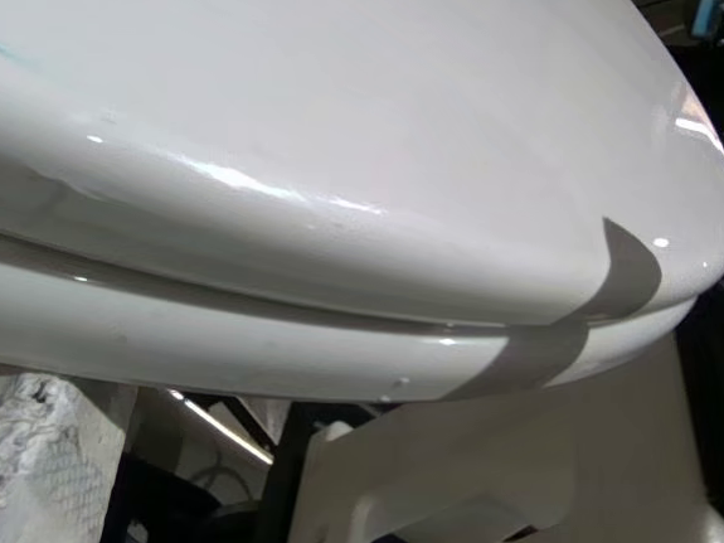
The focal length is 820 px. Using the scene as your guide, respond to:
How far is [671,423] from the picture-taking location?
0.334 m

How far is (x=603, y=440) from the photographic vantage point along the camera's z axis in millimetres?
354

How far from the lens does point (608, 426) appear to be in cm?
35.5

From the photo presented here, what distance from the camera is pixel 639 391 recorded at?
353mm

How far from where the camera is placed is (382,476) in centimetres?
45.9

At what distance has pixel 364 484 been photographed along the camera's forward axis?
467mm
